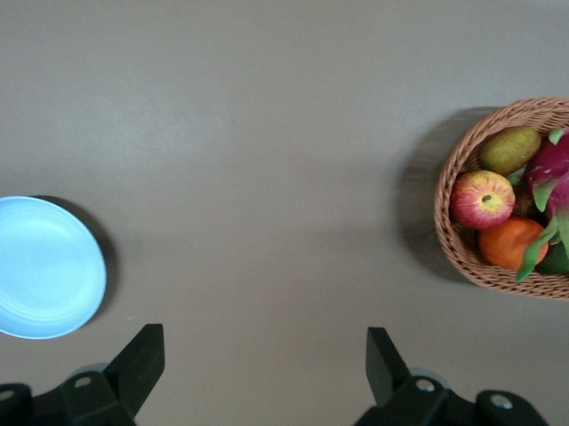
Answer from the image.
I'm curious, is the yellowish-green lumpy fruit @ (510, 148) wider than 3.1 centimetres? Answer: Yep.
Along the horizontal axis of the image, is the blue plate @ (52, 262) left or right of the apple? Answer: Left.
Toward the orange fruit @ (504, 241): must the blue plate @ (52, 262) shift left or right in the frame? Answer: Right.
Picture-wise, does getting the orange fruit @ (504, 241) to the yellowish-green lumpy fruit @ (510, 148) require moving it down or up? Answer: Up.
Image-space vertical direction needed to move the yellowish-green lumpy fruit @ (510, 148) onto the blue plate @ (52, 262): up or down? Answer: Down.
